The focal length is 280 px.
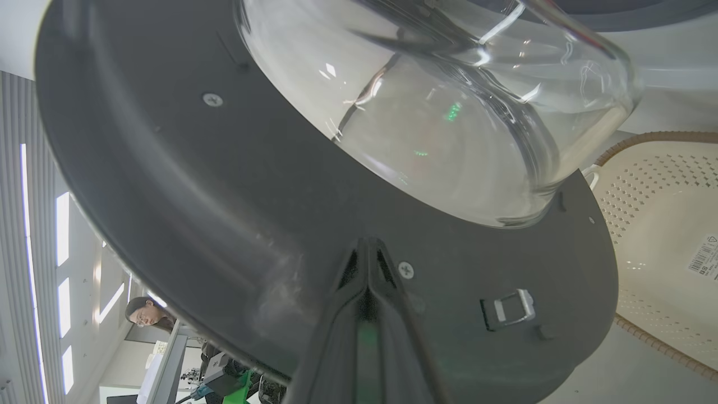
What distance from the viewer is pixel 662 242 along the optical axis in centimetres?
32.9

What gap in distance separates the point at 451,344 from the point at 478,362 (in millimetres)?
15

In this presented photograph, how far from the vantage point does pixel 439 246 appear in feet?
0.456

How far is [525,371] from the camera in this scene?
126mm

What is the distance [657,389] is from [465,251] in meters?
0.526

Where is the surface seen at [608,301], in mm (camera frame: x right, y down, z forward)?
(161, 49, 172)

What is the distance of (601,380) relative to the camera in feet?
1.492

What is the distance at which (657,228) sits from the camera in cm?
33.1

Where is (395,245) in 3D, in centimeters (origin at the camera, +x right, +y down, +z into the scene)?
(1.8, 1.0, 12.8)

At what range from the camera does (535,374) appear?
127mm

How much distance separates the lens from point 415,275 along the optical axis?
0.125m

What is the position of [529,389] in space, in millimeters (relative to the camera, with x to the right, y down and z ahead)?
(78, 75, 122)

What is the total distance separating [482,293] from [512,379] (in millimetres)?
39

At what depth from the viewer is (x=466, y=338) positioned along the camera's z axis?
12.3 centimetres

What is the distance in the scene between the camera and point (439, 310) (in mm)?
124
